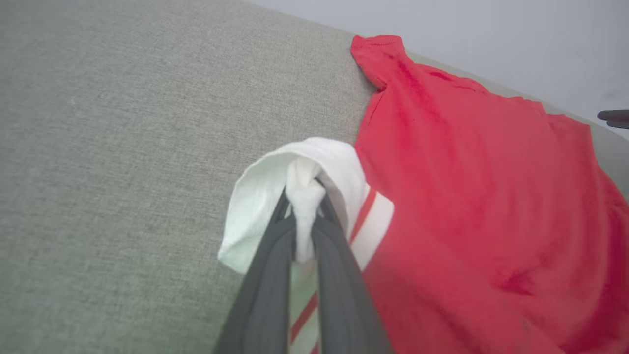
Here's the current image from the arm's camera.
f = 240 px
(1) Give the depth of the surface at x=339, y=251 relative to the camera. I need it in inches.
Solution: It's 2.7 in away.
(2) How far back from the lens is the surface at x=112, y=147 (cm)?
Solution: Somewhere near 14.0 cm.
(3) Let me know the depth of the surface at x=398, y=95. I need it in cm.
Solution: Maybe 23.2 cm.
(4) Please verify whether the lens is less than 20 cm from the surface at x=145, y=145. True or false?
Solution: true
